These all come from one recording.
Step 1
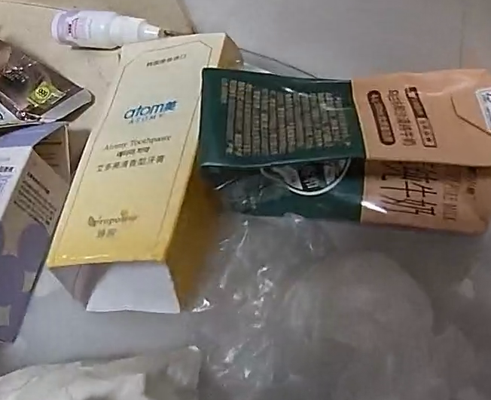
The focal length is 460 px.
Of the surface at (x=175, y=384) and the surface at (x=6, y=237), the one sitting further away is the surface at (x=6, y=237).
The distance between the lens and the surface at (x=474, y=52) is fourteen centimetres.
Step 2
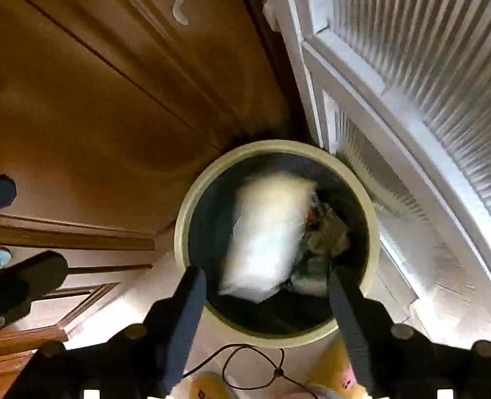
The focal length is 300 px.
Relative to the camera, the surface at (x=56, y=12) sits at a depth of eleven centimetres.
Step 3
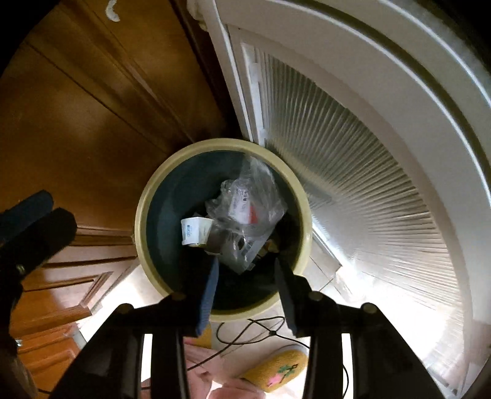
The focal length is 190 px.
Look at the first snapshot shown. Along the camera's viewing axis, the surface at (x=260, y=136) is fifteen centimetres out.
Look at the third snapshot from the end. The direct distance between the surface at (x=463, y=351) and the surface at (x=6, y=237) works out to nineteen centimetres.
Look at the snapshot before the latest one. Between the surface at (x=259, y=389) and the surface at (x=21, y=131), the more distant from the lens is the surface at (x=259, y=389).
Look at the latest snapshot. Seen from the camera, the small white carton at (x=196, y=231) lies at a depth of thirty-two centimetres.
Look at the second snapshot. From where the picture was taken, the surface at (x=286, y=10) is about thirteen centimetres away.
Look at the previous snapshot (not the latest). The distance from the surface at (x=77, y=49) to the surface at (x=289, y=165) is twenty-nine centimetres.
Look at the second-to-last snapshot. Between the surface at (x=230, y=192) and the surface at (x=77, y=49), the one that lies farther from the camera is the surface at (x=230, y=192).
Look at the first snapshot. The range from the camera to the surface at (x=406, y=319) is twelve centimetres.
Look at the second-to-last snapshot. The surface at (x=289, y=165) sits thirty-eight centimetres from the camera.
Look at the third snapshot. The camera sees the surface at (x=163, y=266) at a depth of twenty-six centimetres.
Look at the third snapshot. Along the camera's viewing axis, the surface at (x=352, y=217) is sixteen centimetres out.
